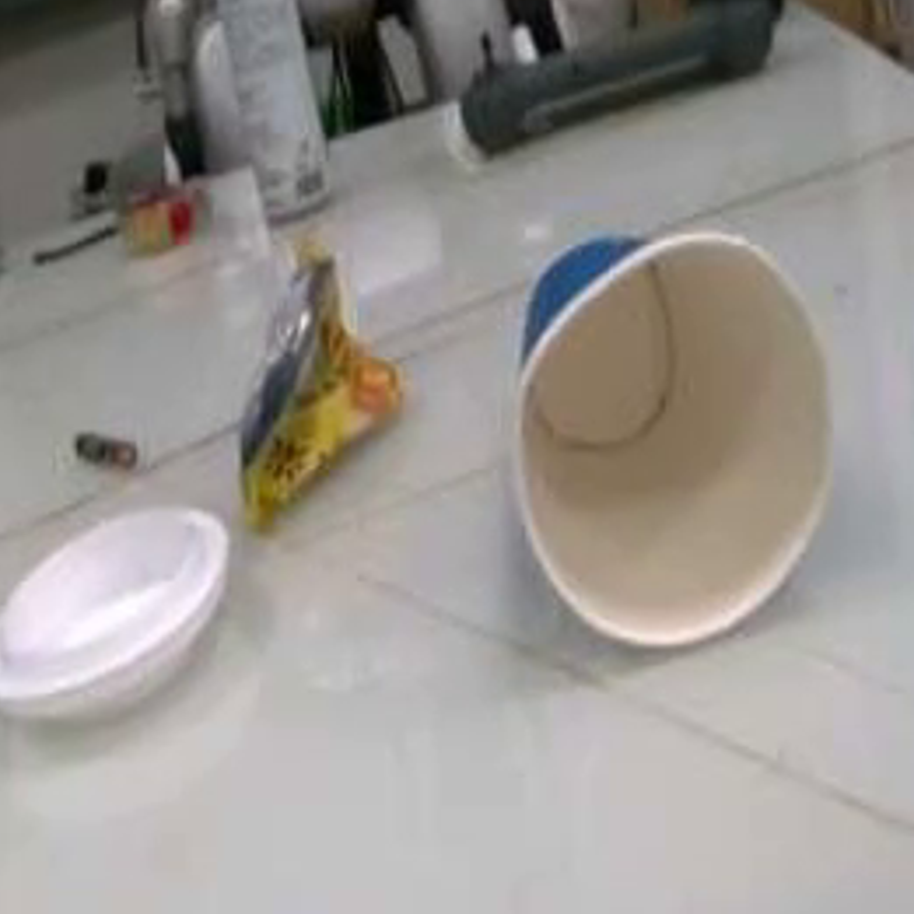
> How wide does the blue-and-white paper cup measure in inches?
roughly 3.5 inches
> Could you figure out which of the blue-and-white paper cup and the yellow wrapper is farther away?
the yellow wrapper
